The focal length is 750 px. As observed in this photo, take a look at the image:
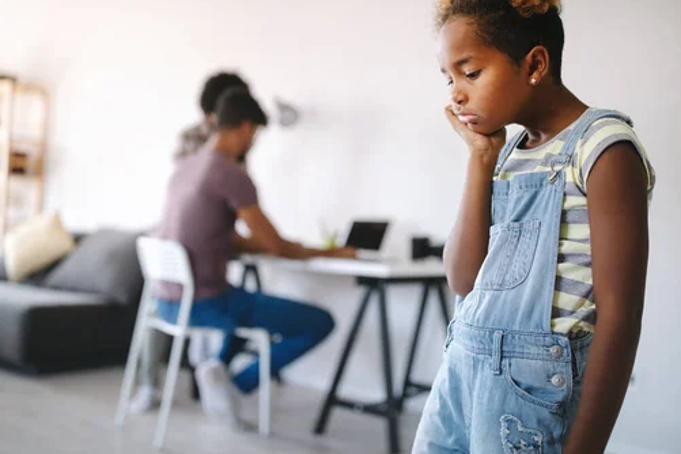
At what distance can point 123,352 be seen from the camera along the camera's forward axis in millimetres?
4161

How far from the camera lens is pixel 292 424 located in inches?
124

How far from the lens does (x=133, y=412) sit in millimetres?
3255

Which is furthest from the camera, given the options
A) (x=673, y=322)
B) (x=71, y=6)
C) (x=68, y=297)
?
(x=71, y=6)

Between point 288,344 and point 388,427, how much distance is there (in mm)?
601

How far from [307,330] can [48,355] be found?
1.45 meters

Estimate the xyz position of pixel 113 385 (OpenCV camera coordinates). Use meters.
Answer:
(-1.11, 0.77, 3.70)

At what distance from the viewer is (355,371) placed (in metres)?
3.71

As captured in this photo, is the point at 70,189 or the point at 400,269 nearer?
the point at 400,269

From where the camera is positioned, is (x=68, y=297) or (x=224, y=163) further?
(x=68, y=297)

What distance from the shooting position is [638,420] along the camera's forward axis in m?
2.77

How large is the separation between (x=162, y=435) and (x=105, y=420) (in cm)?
44

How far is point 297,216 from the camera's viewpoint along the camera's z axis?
13.1 ft

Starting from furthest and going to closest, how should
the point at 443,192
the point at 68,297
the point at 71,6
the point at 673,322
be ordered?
the point at 71,6 → the point at 68,297 → the point at 443,192 → the point at 673,322

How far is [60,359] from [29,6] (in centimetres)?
320

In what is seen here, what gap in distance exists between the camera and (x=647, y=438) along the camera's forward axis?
275 cm

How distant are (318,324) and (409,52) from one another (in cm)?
133

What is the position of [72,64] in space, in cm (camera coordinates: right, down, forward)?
(-192, -116, 539)

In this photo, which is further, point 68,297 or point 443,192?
point 68,297

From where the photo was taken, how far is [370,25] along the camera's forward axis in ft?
11.9

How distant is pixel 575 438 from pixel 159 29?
4.38 m

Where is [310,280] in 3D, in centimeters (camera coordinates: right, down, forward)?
(-16, 28, 395)

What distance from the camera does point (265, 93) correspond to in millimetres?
4128
